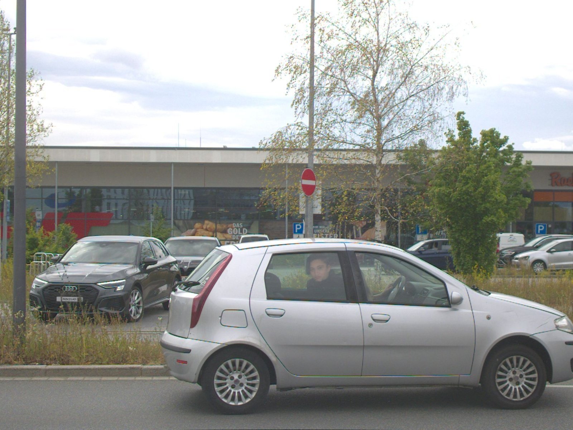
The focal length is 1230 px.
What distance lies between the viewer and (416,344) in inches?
413

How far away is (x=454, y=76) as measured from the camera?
1084 inches

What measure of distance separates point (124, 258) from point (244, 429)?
45.9 ft

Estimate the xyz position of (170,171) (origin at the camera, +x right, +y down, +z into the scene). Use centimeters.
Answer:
(-685, -256, 7258)

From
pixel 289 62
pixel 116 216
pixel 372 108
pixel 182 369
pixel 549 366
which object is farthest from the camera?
pixel 116 216

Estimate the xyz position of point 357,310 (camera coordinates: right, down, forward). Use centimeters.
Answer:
(61, 81, 1047)

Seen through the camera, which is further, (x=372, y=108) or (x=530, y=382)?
(x=372, y=108)

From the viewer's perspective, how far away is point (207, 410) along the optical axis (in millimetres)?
10261

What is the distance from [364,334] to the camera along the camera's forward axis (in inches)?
409

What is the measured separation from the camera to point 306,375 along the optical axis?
10379 millimetres

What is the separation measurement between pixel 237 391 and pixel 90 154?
5872 centimetres

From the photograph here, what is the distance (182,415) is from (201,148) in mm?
58313

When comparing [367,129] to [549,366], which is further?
[367,129]

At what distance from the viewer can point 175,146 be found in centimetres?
6812

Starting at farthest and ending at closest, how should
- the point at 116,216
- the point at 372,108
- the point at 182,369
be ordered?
the point at 116,216 → the point at 372,108 → the point at 182,369

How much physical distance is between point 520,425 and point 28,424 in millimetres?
4028

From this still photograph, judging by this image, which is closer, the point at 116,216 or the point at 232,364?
the point at 232,364

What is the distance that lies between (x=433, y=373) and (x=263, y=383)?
1467 mm

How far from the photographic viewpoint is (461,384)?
418 inches

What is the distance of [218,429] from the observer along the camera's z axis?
9.79 metres

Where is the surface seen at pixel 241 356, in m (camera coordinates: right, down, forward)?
(-0.38, 1.18, 10.29)

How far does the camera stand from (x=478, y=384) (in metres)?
10.6

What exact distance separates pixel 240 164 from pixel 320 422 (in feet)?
206
